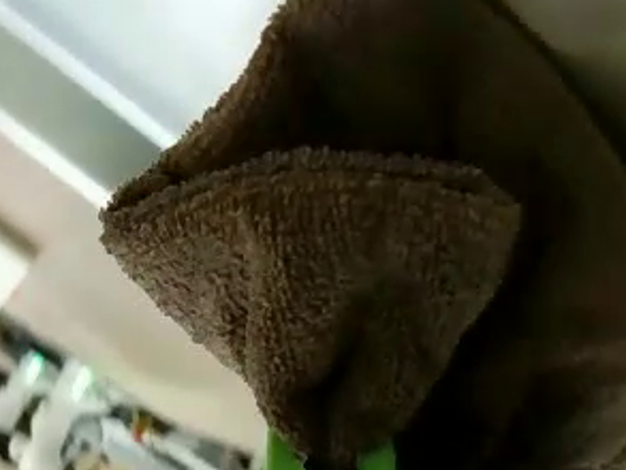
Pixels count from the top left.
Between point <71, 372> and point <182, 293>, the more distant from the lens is point <71, 372>.
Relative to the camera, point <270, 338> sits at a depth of 11.7 centimetres.
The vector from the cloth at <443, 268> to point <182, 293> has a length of 4.3 centimetres.
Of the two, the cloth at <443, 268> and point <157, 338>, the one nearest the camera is the cloth at <443, 268>.
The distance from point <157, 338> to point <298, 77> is 45.2 centimetres.
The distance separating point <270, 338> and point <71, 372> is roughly 223.4 centimetres.
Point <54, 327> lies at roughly 80.9 centimetres from the camera.
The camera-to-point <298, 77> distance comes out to 12.3 centimetres.
